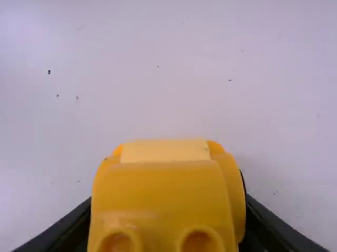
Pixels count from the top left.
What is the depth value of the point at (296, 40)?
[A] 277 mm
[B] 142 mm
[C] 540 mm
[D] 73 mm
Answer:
B
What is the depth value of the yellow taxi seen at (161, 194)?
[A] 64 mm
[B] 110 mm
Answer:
A
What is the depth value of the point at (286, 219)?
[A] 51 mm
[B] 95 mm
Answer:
B
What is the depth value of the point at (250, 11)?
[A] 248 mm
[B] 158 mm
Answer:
B
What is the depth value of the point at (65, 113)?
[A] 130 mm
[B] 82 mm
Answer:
A
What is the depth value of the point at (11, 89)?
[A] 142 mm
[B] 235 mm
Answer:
A
